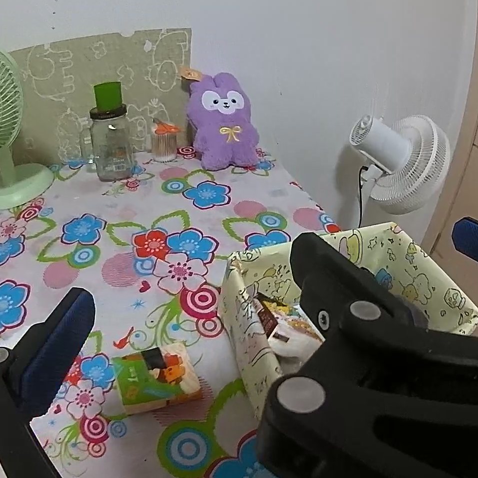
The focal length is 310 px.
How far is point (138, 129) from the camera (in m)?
0.687
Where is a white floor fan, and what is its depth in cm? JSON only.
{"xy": [409, 154], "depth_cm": 68.3}
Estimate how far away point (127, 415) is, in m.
0.216
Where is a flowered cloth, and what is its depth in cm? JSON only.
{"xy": [147, 243], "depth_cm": 42.5}
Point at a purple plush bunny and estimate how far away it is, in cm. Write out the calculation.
Pixel: (219, 109)
Edge pixels: (195, 127), (250, 116)
Span in the image = √((250 - 195)² + (127 - 116)²) = 56 px
True span ≈ 11.6 cm
Depth = focal length × true span / span in the image = 310 × 11.6 / 56 = 64.2 cm
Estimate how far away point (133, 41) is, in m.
0.580
